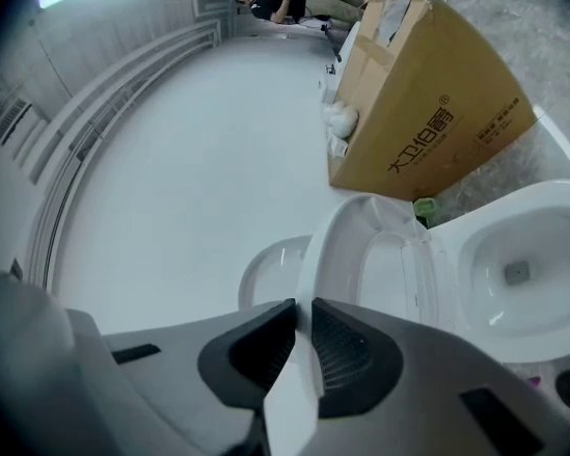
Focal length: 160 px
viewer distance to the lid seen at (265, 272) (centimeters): 48
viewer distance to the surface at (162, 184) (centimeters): 78
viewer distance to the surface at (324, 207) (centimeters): 76
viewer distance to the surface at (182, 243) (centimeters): 68
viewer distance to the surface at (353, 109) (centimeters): 49
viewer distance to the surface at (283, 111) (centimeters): 97
